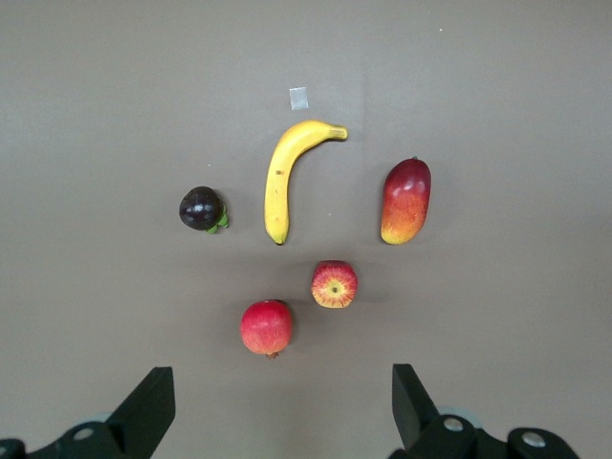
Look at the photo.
how wide the apple is? Write numbers in words.
six centimetres
Can you estimate how far the banana at (286, 172) is from the apple at (333, 284)? Write numbers in words.
seventeen centimetres
